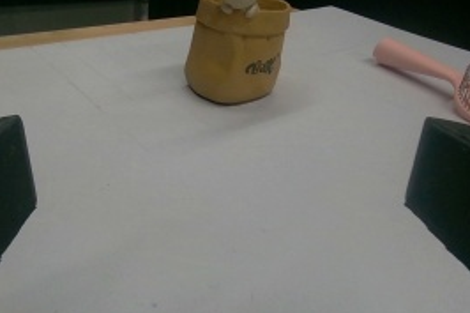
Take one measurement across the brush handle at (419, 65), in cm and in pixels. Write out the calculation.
Real size ~ 9.5 cm
Endpoints: (375, 46), (457, 83)
Size in the image = sqrt((457 - 375)**2 + (83 - 46)**2) = 90 px
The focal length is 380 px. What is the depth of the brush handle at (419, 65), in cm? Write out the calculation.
Distance = focal length * real size / size in the image = 380 * 9.5 / 90 = 40.1 cm
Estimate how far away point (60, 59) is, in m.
0.38
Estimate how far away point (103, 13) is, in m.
1.77
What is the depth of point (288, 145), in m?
0.28
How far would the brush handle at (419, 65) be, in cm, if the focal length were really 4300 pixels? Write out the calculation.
Distance = focal length * real size / size in the image = 4300 * 9.5 / 90 = 453.9 cm
